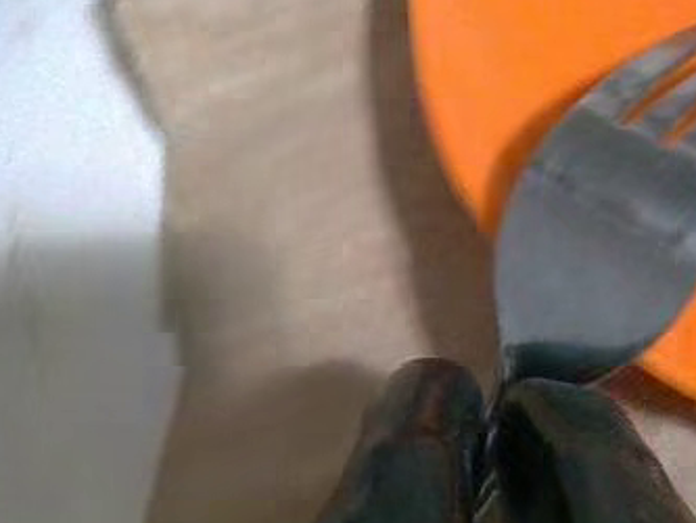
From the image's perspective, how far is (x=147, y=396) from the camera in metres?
0.169

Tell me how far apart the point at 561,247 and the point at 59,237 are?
4.99 inches

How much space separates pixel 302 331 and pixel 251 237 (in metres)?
0.025

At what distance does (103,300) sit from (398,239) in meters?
0.070

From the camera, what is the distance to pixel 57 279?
0.194 m

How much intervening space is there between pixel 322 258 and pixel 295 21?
50 mm

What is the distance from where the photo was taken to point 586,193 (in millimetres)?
114

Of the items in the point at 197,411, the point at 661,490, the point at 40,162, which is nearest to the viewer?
the point at 661,490

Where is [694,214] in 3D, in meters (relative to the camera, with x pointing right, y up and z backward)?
(0.045, 0.006, -0.109)

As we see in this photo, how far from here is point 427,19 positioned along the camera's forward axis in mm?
138

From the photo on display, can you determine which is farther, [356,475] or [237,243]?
[237,243]

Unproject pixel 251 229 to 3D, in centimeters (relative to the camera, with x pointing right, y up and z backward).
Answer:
(-1.9, 0.6, -17.0)

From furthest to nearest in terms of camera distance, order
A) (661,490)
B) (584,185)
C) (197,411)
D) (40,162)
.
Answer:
1. (40,162)
2. (197,411)
3. (584,185)
4. (661,490)

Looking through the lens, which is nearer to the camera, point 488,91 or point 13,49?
point 488,91

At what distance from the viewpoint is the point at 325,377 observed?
14.8cm

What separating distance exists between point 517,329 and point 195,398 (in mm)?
73

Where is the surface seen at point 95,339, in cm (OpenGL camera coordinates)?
(-5.2, -1.7, -18.2)

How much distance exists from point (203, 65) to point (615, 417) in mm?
129

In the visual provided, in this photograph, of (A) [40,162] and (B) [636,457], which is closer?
(B) [636,457]

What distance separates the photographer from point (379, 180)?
0.514 ft

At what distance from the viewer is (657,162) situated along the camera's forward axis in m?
0.113

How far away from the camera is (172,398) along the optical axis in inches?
6.50

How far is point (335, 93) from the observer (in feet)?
0.550
